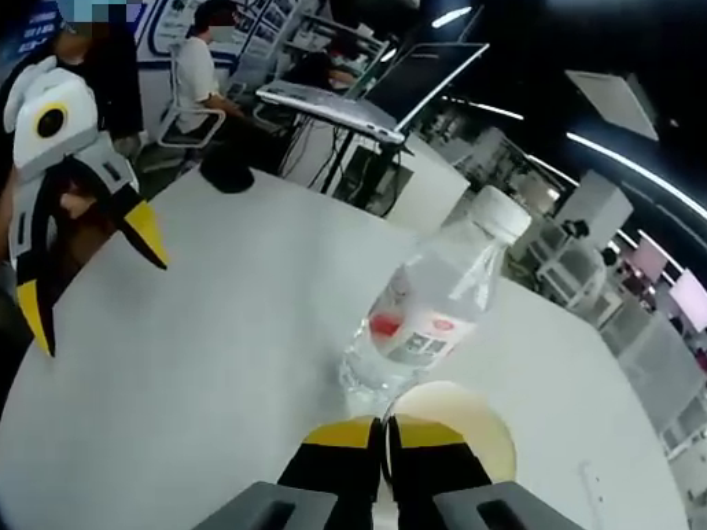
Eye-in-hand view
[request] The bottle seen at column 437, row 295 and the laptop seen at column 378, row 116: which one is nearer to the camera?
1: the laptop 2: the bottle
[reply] 2
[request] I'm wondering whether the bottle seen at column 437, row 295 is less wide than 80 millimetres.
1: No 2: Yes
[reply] 2
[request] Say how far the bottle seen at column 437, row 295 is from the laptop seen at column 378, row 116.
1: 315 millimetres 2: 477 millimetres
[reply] 2
